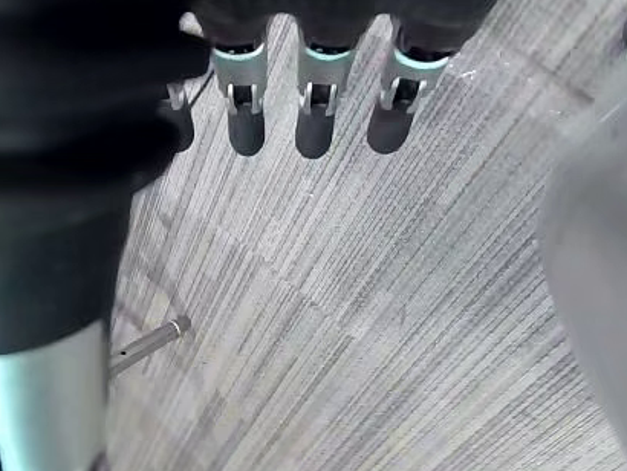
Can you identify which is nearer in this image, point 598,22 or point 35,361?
point 35,361

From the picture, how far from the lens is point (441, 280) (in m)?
0.619

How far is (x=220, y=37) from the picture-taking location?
0.327 ft

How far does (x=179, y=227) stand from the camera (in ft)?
2.567

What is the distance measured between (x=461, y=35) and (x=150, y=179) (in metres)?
0.083

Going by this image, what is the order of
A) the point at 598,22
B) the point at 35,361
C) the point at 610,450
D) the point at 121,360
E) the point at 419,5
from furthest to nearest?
the point at 121,360, the point at 610,450, the point at 598,22, the point at 419,5, the point at 35,361

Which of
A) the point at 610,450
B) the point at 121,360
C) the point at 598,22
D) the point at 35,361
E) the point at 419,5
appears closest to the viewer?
the point at 35,361

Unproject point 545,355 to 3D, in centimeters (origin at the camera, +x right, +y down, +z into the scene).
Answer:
(26.9, 14.2, 59.7)

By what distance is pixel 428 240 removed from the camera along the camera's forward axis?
0.610m

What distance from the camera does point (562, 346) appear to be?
58.4 centimetres

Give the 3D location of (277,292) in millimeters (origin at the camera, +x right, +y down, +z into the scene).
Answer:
(-58, 92, 738)

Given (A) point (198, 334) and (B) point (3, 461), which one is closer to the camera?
(B) point (3, 461)

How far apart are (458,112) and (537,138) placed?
0.083 m

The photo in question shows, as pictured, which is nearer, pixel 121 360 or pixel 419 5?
pixel 419 5

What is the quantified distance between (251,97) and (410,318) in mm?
542

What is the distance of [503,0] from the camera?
1.635 ft

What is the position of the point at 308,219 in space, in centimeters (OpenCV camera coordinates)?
(-0.9, -2.3, 67.5)

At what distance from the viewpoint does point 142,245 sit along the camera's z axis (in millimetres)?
833

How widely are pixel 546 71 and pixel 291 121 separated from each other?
291mm

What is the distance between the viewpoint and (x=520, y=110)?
20.65 inches

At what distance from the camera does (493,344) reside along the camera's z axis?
618mm

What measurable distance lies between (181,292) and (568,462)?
24.20 inches

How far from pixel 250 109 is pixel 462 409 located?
611 millimetres
